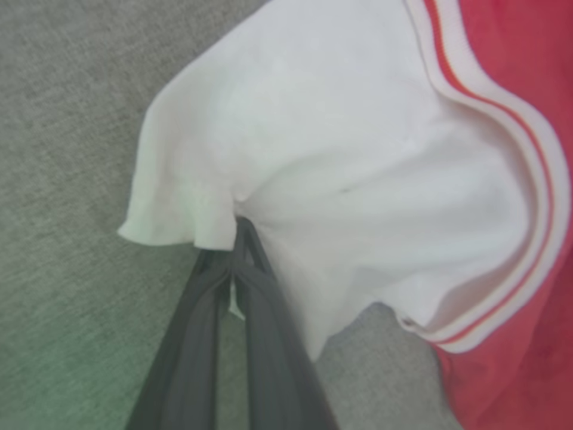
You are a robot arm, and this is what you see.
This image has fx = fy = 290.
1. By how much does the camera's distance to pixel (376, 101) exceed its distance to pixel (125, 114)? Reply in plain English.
Depth-wise, pixel (376, 101) exceeds pixel (125, 114) by 3 centimeters.
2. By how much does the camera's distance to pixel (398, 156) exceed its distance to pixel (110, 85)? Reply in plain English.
Depth-wise, pixel (398, 156) exceeds pixel (110, 85) by 3 centimeters.
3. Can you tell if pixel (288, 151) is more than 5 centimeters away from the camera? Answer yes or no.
Yes
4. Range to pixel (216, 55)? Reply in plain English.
The camera depth at pixel (216, 55) is 8 centimeters.
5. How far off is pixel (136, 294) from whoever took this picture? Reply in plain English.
Pixel (136, 294) sits 8 centimeters from the camera.
